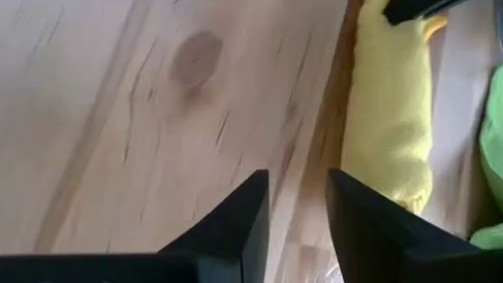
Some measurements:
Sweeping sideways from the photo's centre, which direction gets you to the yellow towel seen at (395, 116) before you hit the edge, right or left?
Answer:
Right
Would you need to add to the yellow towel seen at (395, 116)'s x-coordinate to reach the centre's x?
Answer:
No
